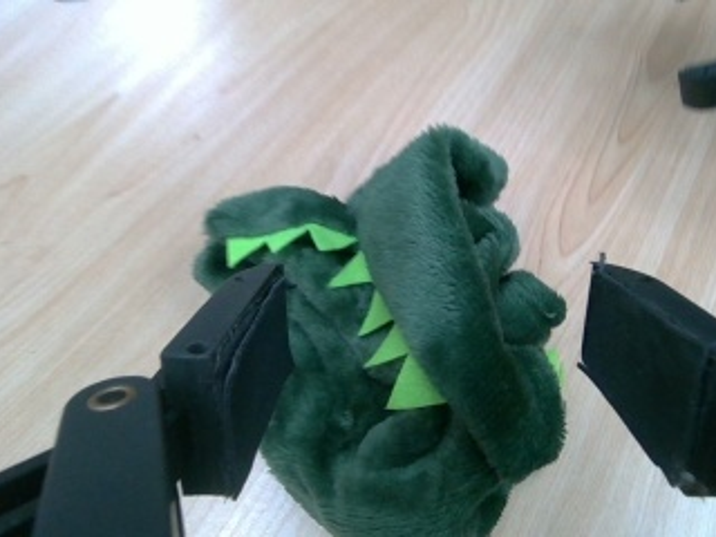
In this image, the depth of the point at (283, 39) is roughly 31.7 cm.
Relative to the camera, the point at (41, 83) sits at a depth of 30.6 cm.
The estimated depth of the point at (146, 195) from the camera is 27.1 cm.
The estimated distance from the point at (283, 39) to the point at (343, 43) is 3.9 cm.
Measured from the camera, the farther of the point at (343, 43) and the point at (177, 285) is the point at (343, 43).
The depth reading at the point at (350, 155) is 27.8 cm.
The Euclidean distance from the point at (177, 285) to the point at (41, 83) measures 16.9 cm.
